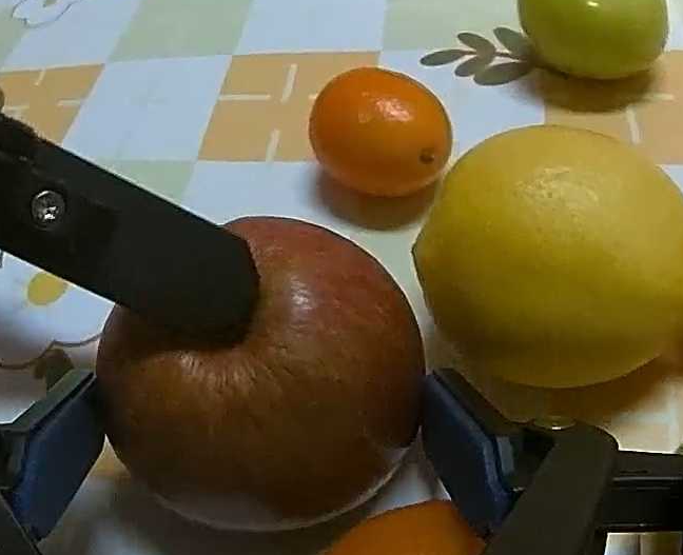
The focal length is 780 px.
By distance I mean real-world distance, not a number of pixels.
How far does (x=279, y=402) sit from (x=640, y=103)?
168mm

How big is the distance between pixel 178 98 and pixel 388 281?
0.531 feet

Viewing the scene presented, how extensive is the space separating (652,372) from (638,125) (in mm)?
85

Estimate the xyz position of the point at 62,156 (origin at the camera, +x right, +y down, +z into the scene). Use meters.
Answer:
(-0.040, -0.017, 0.107)

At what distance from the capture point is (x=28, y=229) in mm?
107

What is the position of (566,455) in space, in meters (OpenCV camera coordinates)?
(0.028, 0.022, 0.092)

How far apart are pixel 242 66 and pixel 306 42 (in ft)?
0.082

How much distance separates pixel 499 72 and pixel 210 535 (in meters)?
0.170

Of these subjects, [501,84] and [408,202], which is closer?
[408,202]

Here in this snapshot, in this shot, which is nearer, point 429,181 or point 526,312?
point 526,312

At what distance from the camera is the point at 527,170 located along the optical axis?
150mm

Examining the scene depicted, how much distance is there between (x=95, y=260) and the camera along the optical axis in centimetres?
11.5

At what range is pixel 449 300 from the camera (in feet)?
0.523

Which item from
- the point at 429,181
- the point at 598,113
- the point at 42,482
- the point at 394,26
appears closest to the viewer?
the point at 42,482

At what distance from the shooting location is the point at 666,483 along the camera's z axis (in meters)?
0.089

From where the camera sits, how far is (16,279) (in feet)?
0.752

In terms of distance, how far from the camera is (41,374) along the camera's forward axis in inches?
8.12

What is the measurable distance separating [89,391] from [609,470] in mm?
82

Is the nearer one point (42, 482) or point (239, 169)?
point (42, 482)

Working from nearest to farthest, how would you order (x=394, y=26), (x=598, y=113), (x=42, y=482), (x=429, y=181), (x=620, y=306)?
1. (x=42, y=482)
2. (x=620, y=306)
3. (x=429, y=181)
4. (x=598, y=113)
5. (x=394, y=26)

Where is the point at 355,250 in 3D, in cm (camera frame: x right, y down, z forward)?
(0.2, -0.5, 13.6)

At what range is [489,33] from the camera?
26.3 cm

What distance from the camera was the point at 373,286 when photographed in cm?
13.1
